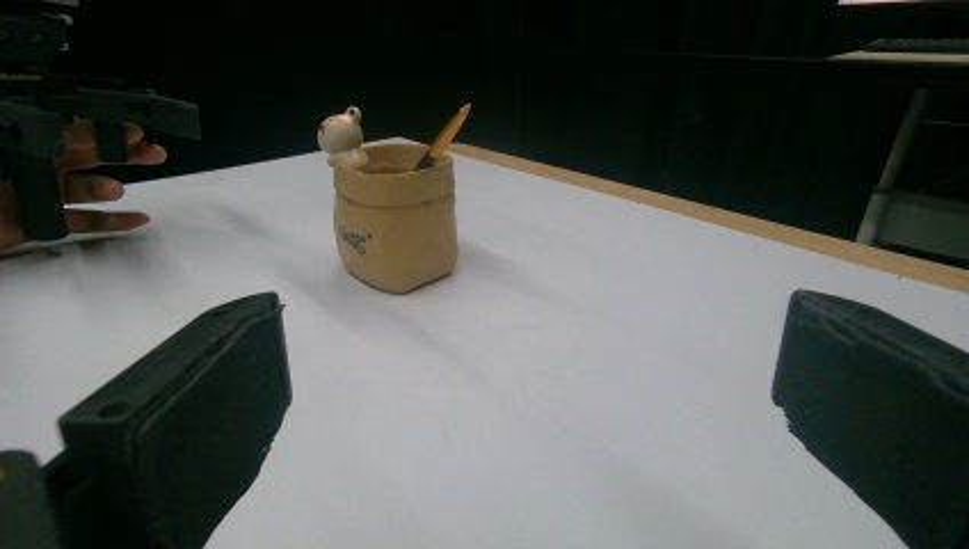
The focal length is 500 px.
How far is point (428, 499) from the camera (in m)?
0.179
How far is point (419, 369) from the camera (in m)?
0.245
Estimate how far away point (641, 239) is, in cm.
38.8
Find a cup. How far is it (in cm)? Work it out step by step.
Pixel: (394, 227)
Opposite edges: (334, 218), (453, 218)
Size in the image = 453 - 334 = 119 px
Actual size ≈ 7.5 cm
Distance = focal length × actual size / size in the image = 500 × 7.5 / 119 = 31.5 cm
